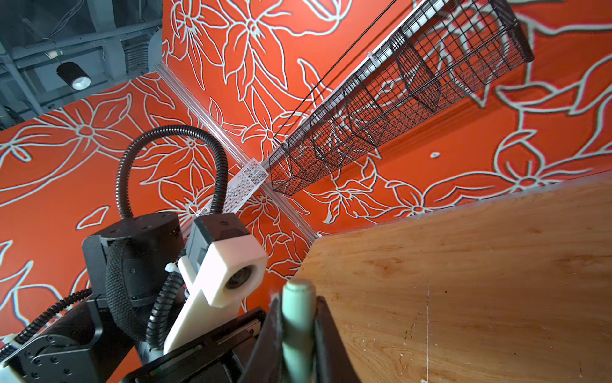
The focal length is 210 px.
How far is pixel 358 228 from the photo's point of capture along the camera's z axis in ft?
2.65

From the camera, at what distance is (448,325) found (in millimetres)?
362

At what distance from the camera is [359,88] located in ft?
1.60

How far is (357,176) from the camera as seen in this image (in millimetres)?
684

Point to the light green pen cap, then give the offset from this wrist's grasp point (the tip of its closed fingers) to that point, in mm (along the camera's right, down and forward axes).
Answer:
(298, 308), offset (1, -10, -20)

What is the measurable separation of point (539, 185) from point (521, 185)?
0.081ft

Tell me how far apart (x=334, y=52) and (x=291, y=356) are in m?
0.55

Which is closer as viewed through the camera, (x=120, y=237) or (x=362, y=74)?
(x=120, y=237)

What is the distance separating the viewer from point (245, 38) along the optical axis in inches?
23.78

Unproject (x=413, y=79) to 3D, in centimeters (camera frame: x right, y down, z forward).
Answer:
(22.7, -19.5, 42.2)

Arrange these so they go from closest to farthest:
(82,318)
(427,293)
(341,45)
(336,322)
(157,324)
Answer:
1. (157,324)
2. (82,318)
3. (427,293)
4. (341,45)
5. (336,322)

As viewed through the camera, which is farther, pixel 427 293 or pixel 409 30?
pixel 427 293

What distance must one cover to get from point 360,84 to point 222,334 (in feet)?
1.59

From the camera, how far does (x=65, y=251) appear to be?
0.58m

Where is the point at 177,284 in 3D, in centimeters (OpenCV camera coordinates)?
(-8.2, 6.3, 14.4)

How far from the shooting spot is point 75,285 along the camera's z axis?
56.8 centimetres

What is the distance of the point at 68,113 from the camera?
0.67 m

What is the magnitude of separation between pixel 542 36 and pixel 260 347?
53.2 centimetres
